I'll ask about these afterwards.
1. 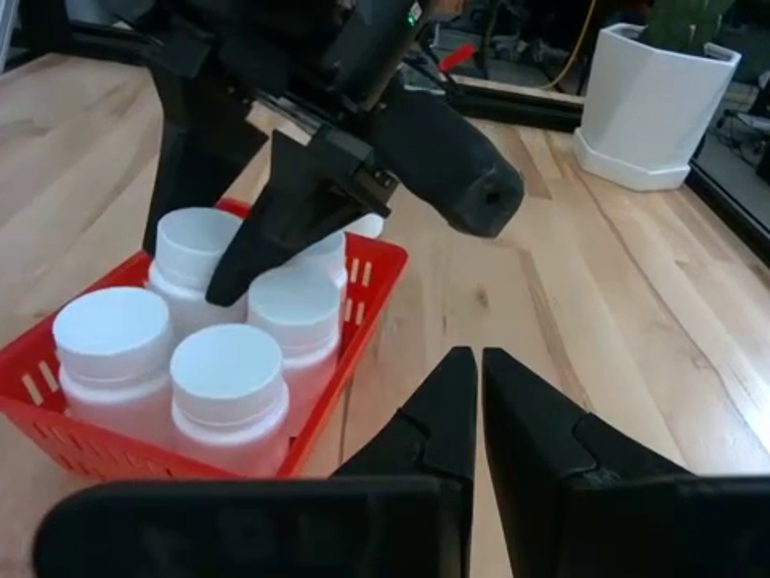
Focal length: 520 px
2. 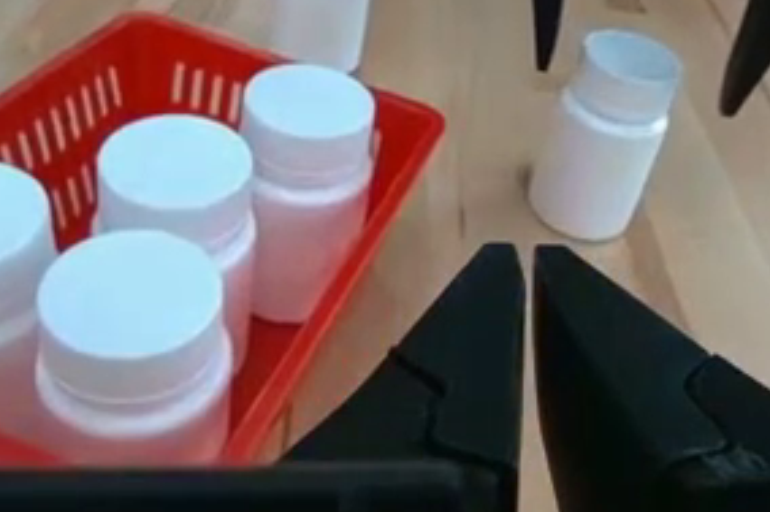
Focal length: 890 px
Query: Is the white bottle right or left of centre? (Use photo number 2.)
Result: Right.
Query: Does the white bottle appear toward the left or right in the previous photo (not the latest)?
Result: Left.
